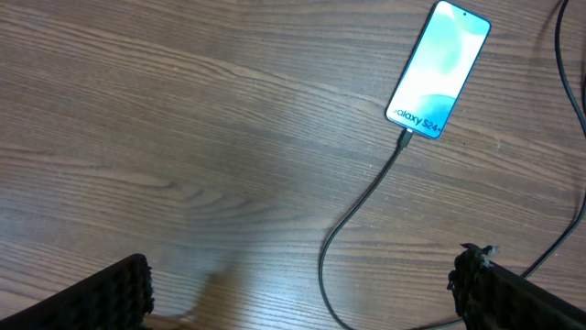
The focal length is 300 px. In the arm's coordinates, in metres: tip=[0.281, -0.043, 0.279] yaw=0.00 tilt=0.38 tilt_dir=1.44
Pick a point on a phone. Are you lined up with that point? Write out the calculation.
Phone: pixel (456, 30)
Spot straight below the gripper: (281, 173)
Error right in the image: about 0.212 m
Error up in the image: about 0.177 m
Image right, in the arm's axes = (cos(yaw), sin(yaw)) = (cos(0.00), sin(0.00)) = (1.000, 0.000)
Image up, in the arm's axes = (-sin(yaw), cos(yaw)) = (0.000, 1.000)
Move = error right * image right + error up * image up = 0.212 * (1.000, 0.000) + 0.177 * (0.000, 1.000) = (0.212, 0.177) m
Target = tip + move = (0.281, -0.043) + (0.212, 0.177) = (0.493, 0.134) m
Length of the move = sqrt(0.212^2 + 0.177^2) = 0.276 m
Lined up (within 0.02 m)? 0.276 >= 0.02, so no
